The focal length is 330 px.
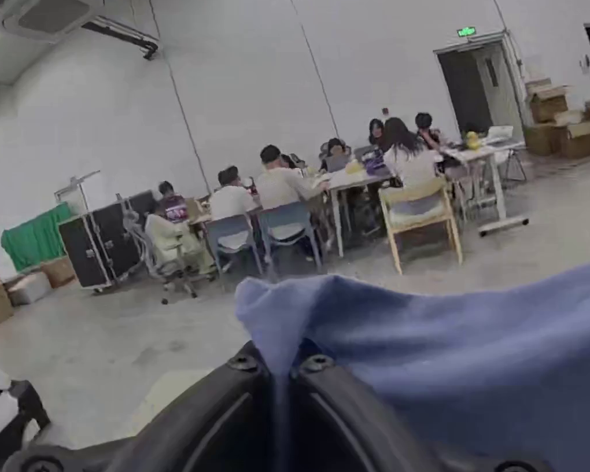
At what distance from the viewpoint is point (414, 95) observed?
16.462 ft

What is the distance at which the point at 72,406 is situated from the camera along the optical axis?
188.7 cm

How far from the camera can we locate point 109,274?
4508mm

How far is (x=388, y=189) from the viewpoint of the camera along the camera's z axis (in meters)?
2.462

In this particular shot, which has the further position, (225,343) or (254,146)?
(254,146)

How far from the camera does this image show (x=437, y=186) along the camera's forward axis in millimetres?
2335

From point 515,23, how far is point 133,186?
26.857 ft

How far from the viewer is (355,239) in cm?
383.3

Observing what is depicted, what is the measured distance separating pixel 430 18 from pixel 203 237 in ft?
16.897

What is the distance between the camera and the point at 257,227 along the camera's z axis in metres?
3.231

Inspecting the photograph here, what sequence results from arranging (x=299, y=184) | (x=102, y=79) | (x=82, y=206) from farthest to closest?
(x=82, y=206), (x=102, y=79), (x=299, y=184)

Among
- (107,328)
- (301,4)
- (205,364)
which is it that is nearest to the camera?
(205,364)

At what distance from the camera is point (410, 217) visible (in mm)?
2528

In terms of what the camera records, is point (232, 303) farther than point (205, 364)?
Yes

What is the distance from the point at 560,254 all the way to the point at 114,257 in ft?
18.129

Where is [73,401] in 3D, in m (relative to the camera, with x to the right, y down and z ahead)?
(-1.657, 1.323, 1.954)

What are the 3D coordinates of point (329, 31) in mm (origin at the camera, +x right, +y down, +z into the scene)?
(620, -3448, 4842)

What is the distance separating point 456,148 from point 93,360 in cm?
404.2

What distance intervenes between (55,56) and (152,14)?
111.37 inches

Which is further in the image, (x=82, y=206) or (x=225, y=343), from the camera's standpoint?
(x=82, y=206)

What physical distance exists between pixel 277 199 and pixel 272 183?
15.3 centimetres

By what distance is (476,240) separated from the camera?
8.824 feet

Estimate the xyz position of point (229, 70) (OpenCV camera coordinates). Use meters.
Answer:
(-1.146, -2.914, 5.252)
